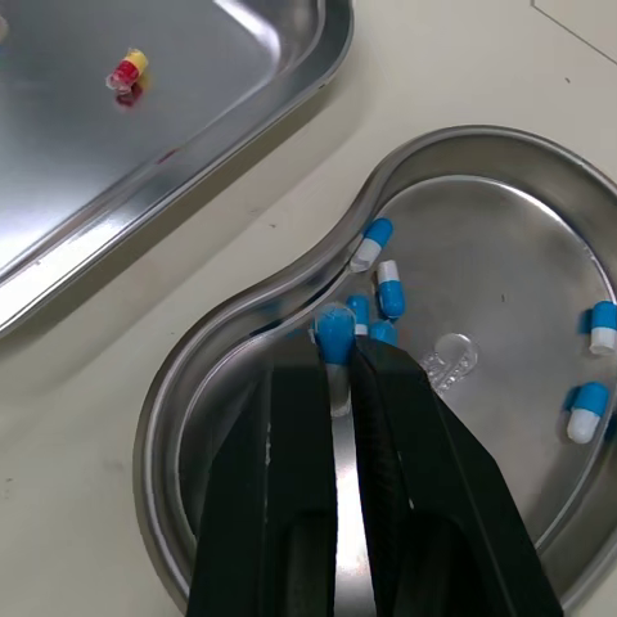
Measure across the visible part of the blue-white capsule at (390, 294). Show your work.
Actual span: about 1.9 cm
Endpoints: (384, 262), (395, 318)
Span in pixels = sqrt((395 - 384)^2 + (318 - 262)^2) = 57 px
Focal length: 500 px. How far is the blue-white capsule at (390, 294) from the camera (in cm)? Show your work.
Distance from the camera = focal length * actual span / span in pixels = 500 * 1.9 / 57 = 16.7 cm
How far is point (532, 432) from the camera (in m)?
0.161
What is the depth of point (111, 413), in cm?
15.0
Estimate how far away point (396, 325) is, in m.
0.163
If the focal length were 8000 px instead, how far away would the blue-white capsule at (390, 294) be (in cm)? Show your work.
Distance from the camera = focal length * actual span / span in pixels = 8000 * 1.9 / 57 = 266.7 cm
